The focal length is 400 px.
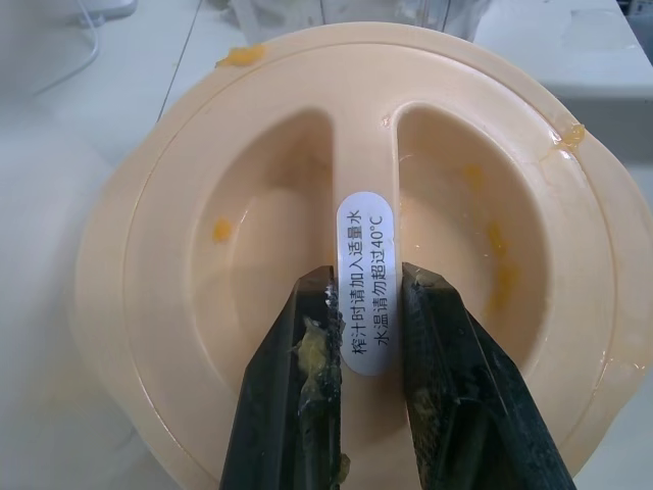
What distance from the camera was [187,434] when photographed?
93 millimetres

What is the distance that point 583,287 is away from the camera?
99 millimetres

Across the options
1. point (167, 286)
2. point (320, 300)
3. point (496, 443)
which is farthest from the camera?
point (167, 286)

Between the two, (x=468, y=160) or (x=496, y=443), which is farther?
(x=468, y=160)

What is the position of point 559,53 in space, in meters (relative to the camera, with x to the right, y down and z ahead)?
(0.190, -0.157, 0.324)

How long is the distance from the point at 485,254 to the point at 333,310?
2.37 inches

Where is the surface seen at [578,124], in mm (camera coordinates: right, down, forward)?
(70, -34, 111)

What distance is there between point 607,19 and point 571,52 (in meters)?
0.06

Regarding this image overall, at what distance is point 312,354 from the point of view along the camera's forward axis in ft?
0.22

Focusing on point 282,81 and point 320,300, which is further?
point 282,81

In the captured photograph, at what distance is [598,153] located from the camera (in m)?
0.11

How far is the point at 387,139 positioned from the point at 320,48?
36 mm

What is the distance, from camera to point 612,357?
0.311 feet

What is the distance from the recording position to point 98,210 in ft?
0.34

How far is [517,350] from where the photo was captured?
0.10 metres

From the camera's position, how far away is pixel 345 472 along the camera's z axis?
8.7cm

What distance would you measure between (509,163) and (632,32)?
33.9cm

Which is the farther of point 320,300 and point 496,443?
point 320,300

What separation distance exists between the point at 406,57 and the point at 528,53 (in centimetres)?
27.6

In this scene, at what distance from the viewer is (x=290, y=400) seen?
61 mm

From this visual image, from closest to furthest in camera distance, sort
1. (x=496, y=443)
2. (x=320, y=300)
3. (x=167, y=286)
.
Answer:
(x=496, y=443) < (x=320, y=300) < (x=167, y=286)

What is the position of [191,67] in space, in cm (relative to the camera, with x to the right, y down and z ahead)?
(-11.9, -15.6, 34.9)

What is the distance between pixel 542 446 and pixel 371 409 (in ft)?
0.13
